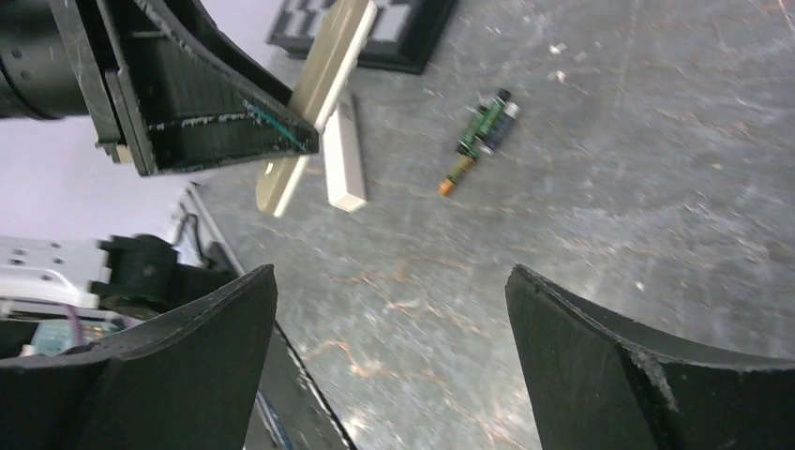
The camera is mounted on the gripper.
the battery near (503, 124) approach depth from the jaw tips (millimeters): 177
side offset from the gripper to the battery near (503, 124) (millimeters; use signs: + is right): 85
